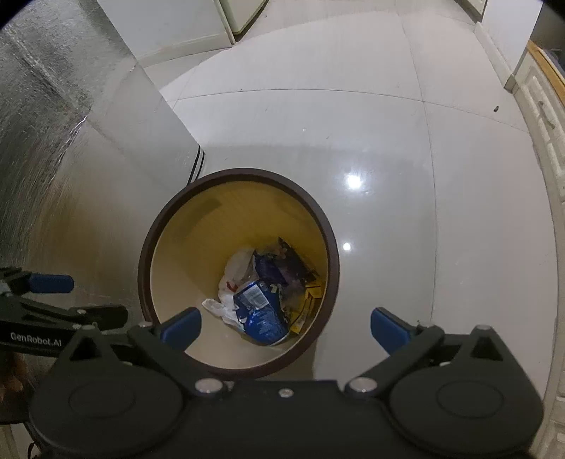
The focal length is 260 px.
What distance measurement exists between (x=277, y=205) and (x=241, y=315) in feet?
0.666

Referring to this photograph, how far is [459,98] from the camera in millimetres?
588

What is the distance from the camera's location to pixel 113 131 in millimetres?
337

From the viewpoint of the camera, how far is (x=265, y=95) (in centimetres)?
68.5

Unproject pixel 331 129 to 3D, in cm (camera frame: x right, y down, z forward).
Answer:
(10.4, -29.3, 61.5)

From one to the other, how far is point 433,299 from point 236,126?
65.1cm

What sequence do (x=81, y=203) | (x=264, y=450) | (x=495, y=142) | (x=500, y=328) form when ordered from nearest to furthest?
(x=264, y=450), (x=81, y=203), (x=500, y=328), (x=495, y=142)

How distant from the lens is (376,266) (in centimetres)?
51.0

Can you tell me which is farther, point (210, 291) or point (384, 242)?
point (384, 242)

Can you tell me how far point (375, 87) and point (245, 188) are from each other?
0.574 meters

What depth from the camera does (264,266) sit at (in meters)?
0.478

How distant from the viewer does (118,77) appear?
0.306 metres

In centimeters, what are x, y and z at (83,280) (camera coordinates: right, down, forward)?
(-33.7, 5.8, 32.9)

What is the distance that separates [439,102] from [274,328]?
2.430 feet

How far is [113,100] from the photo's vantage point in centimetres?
31.4

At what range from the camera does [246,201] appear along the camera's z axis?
0.369 meters

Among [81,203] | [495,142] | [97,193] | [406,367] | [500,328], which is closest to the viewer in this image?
[406,367]

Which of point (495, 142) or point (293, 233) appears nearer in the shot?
point (293, 233)

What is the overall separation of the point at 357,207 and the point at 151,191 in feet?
1.426

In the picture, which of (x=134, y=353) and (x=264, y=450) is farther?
(x=134, y=353)

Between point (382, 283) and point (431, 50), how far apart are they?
0.881 meters

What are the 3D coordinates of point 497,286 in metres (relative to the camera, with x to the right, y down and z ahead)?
(0.464, 0.092, 0.449)

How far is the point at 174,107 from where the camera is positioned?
74.8 centimetres
